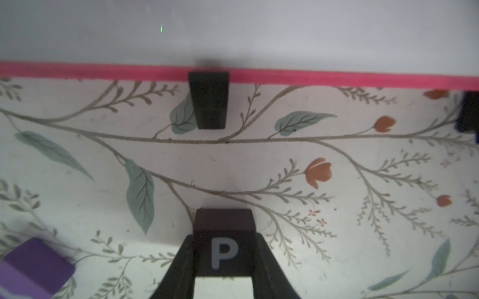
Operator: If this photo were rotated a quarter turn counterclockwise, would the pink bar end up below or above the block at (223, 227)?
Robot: below
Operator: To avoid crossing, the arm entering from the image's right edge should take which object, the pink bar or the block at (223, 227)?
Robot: the block
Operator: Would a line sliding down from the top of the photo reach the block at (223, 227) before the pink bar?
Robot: no
